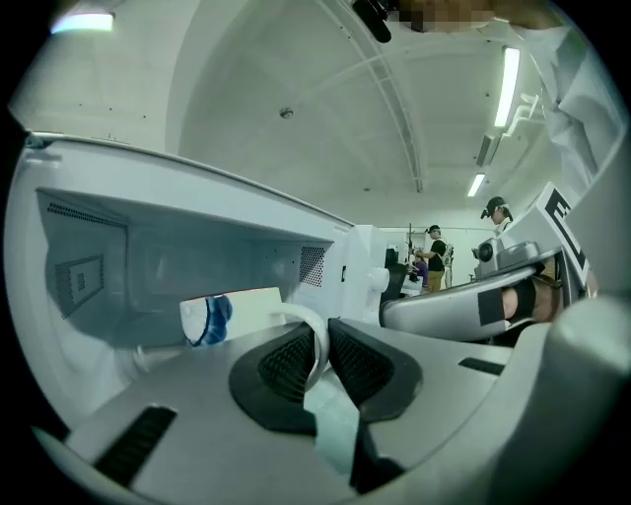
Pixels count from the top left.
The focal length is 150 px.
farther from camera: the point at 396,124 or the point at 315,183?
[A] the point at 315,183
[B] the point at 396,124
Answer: A
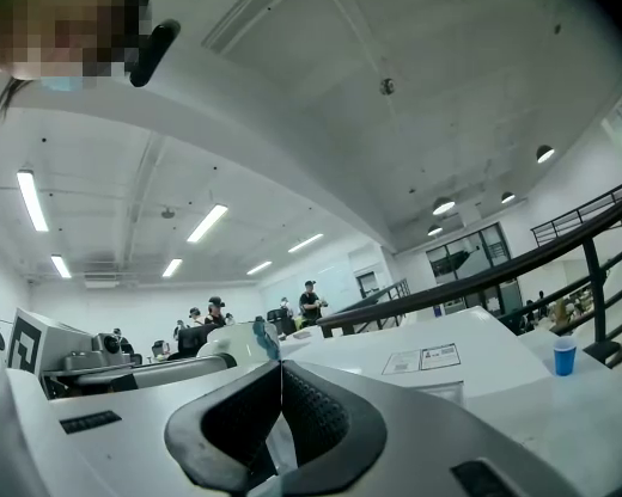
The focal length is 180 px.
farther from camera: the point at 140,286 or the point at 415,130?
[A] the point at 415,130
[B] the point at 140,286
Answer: B
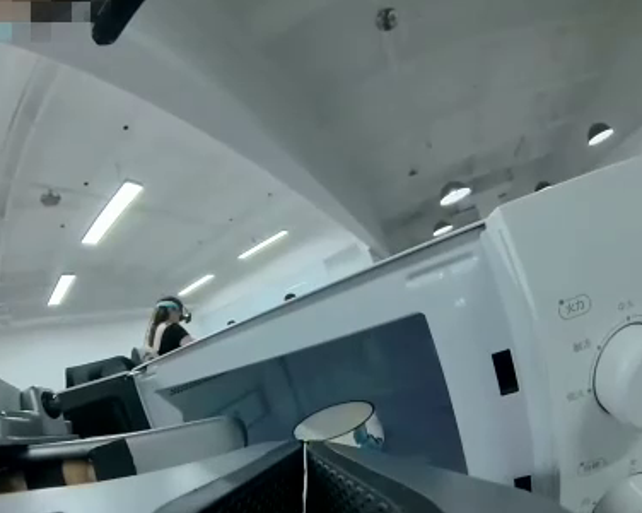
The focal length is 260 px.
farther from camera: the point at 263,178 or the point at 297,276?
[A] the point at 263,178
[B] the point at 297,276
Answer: B
